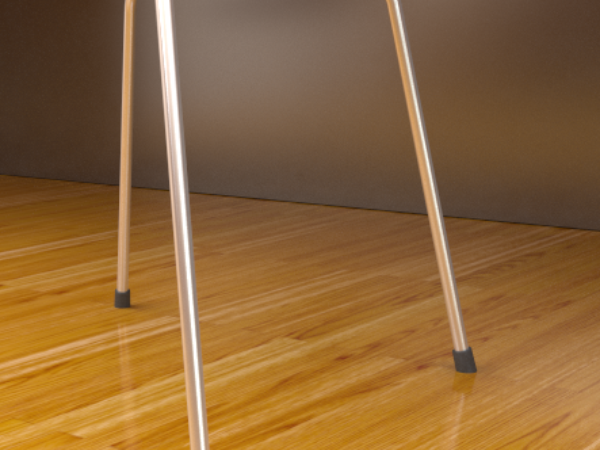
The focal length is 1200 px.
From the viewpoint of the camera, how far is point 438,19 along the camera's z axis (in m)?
1.88

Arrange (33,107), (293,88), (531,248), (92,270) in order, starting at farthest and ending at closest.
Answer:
1. (33,107)
2. (293,88)
3. (531,248)
4. (92,270)

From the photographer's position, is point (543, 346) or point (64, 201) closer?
point (543, 346)

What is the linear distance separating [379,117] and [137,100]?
526 mm

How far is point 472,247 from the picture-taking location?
1657 mm

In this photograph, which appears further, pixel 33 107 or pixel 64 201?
pixel 33 107

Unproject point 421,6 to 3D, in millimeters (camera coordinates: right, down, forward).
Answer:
(187, -339, 1888)

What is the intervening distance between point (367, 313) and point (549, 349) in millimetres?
205

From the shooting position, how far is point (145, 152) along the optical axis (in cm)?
226

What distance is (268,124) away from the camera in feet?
6.84

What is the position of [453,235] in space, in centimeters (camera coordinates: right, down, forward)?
(21, 1, 175)

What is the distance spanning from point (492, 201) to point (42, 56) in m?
1.00

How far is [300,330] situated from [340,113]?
845 mm

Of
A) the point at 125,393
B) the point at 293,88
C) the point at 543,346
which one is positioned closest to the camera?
the point at 125,393

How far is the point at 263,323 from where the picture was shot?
123 cm

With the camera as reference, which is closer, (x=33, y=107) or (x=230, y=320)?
(x=230, y=320)

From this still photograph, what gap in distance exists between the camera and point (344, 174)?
2.01 m

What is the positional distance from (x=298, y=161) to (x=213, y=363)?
1.01 meters

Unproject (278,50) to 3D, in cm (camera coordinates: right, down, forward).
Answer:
(-4, -30, 205)

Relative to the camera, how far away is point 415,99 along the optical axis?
103 centimetres

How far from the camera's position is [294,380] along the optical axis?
3.40ft

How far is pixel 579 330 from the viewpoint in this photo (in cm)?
122

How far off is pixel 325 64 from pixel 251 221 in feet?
1.03
